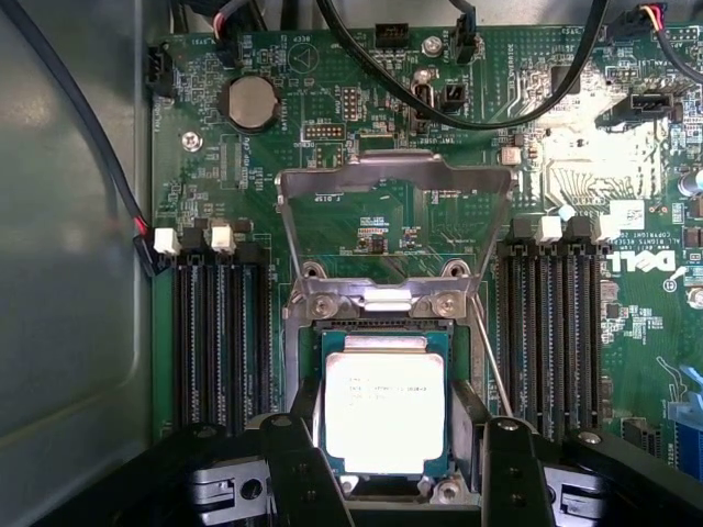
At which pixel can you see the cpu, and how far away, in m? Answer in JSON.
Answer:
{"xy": [383, 413], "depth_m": 0.142}

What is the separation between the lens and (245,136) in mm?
170

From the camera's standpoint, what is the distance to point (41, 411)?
115mm

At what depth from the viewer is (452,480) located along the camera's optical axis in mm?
160

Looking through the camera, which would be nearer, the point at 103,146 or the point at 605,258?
the point at 103,146

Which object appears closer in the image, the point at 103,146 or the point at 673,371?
the point at 103,146

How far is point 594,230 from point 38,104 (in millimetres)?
177

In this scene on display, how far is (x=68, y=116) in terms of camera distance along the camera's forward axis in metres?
0.13

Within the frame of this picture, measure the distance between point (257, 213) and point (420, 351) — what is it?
0.08 metres

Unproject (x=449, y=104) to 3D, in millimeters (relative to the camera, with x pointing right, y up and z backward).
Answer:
(37, 61, -160)

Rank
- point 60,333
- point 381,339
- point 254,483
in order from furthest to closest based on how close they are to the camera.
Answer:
point 381,339, point 60,333, point 254,483

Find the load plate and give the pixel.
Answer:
(393, 177)

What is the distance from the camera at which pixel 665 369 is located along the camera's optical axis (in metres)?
0.17

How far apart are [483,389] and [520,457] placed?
0.08 m

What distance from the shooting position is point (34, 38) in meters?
0.11

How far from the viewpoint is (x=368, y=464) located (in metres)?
0.14

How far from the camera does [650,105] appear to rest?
159 mm

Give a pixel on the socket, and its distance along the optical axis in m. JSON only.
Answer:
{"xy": [379, 326], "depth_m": 0.161}

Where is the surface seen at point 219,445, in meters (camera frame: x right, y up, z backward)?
(-0.030, -0.040, -0.098)

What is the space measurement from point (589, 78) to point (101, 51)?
0.18 m
